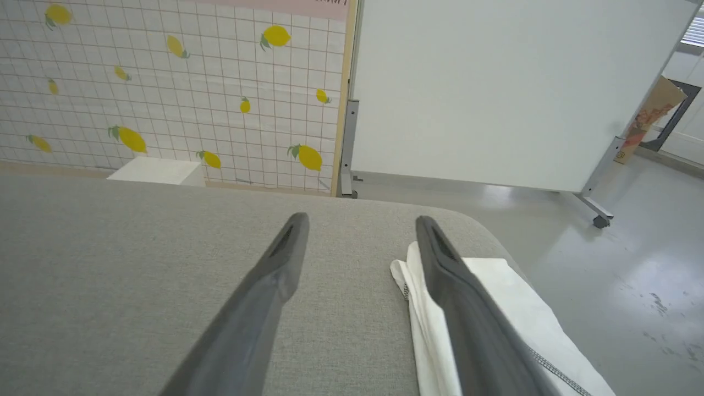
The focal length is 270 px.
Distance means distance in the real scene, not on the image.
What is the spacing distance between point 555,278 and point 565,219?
446 mm

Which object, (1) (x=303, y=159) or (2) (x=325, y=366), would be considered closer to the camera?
(2) (x=325, y=366)

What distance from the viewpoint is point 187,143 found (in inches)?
35.21

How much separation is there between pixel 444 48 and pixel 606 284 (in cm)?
97.6

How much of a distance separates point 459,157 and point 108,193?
1.107 metres

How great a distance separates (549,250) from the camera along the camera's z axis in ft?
3.291

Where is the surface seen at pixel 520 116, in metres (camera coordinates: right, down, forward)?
(0.657, -0.313, 1.037)

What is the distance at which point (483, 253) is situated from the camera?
15.97 inches

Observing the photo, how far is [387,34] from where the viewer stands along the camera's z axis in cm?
87.4

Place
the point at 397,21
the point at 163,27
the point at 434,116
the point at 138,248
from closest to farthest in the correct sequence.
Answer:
the point at 138,248, the point at 163,27, the point at 397,21, the point at 434,116

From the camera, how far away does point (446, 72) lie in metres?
0.943

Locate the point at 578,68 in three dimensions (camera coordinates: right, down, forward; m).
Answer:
(0.820, -0.465, 0.940)

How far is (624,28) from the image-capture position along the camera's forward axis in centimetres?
86.9

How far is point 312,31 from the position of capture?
0.724m

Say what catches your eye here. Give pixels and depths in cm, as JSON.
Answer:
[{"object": "fabric", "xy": [517, 308], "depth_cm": 28.8}]

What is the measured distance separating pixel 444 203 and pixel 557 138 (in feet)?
1.715

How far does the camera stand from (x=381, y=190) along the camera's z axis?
121.9cm

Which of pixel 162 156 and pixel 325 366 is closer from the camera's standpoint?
pixel 325 366
